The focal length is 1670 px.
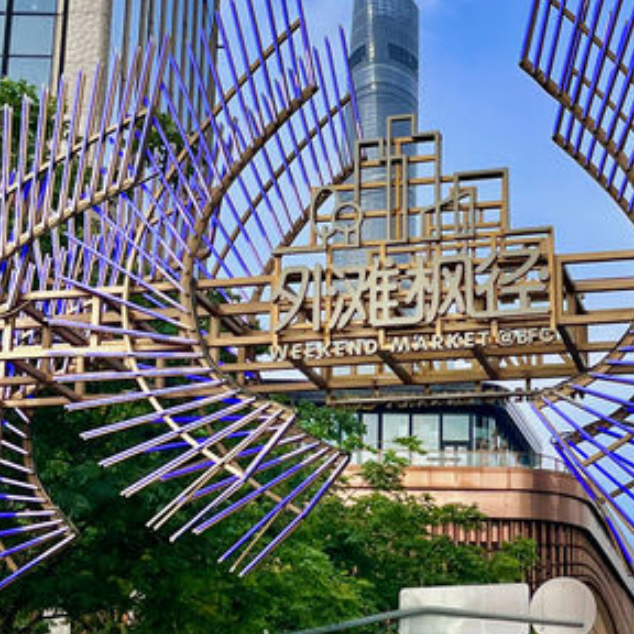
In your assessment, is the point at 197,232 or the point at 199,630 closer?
the point at 197,232

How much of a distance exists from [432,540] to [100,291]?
27554mm

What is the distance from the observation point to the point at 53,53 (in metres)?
50.6

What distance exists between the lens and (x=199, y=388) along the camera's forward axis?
11368mm

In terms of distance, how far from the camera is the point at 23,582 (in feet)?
64.6

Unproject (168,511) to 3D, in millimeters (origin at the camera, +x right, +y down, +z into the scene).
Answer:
(-962, 1265, 10919)

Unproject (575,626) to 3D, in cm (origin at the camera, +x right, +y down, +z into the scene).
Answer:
(310, 371, 1990)

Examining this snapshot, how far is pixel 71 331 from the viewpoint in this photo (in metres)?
12.1

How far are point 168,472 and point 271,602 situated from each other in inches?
572

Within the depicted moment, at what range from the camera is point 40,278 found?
1214cm

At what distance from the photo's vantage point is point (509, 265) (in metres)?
10.5

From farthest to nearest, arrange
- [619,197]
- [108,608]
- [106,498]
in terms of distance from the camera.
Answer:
[108,608]
[106,498]
[619,197]

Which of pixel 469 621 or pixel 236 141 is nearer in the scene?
pixel 236 141

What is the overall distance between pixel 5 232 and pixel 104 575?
8835 mm

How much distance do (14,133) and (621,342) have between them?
53.3 ft

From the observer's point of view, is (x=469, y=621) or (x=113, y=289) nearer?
(x=113, y=289)

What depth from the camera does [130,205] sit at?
11814 mm

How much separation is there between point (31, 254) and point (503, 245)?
3.94 m

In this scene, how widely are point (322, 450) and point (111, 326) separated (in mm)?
1715

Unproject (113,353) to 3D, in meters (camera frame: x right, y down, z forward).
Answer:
(-1.40, 0.25, 11.64)

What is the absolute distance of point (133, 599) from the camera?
22498 millimetres

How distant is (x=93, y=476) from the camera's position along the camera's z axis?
1872 cm

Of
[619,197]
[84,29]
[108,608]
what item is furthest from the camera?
[84,29]
